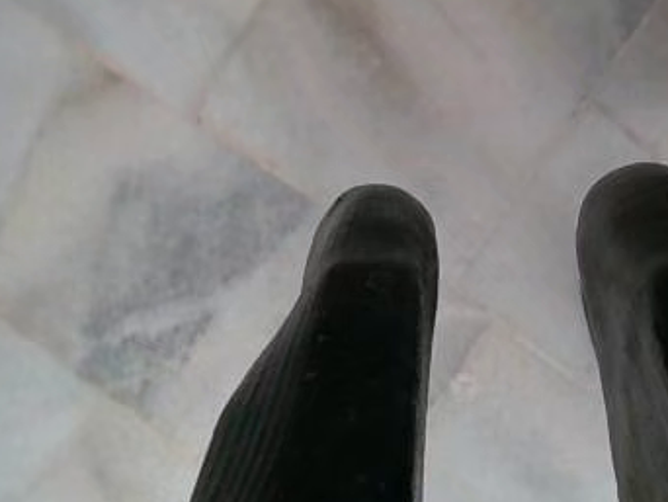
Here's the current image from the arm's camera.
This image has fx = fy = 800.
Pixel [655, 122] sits 59.5 cm from the camera.
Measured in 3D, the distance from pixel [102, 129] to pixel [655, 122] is 47.8 cm.
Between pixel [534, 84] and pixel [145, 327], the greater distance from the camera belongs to pixel [145, 327].
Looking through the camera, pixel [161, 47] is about 71.3 cm away.
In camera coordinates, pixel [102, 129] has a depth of 73.6 cm.
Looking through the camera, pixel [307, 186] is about 68.4 cm away.
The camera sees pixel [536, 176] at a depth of 62.7 cm.
